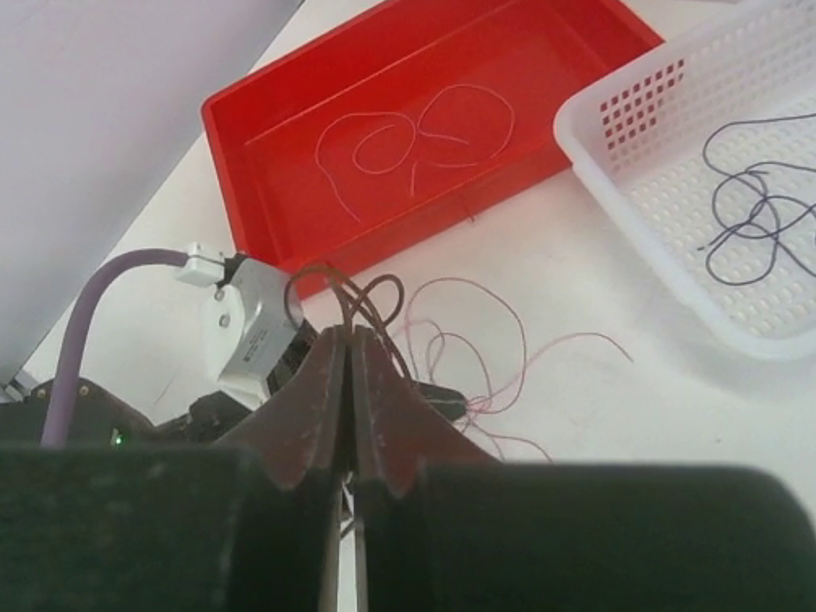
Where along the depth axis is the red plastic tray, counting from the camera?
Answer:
75.3 cm
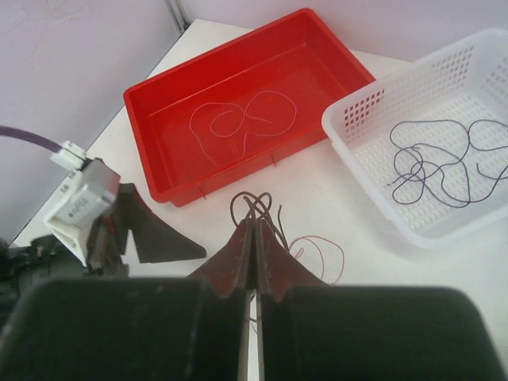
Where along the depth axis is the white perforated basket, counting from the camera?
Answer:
58.5 cm
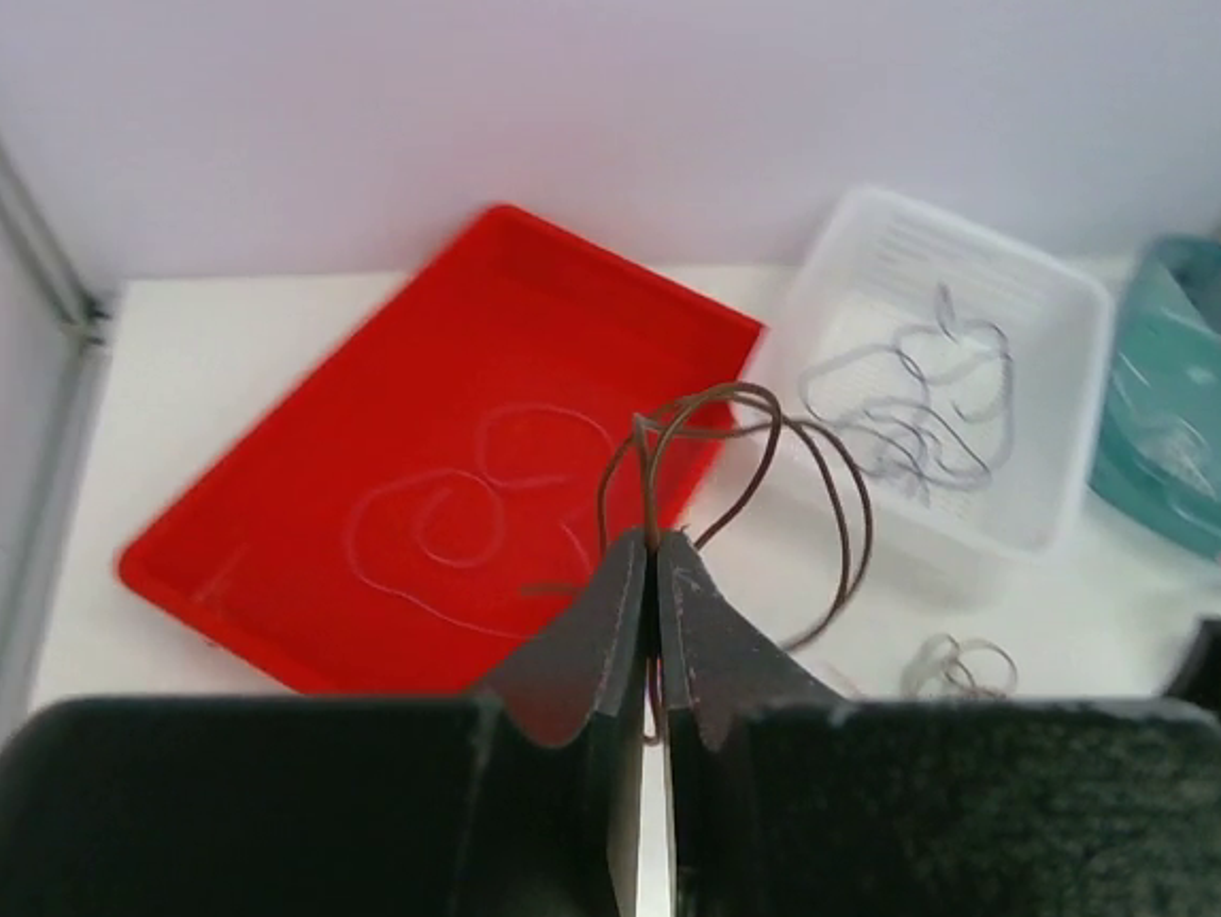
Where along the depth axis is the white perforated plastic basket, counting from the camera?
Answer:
74.8 cm
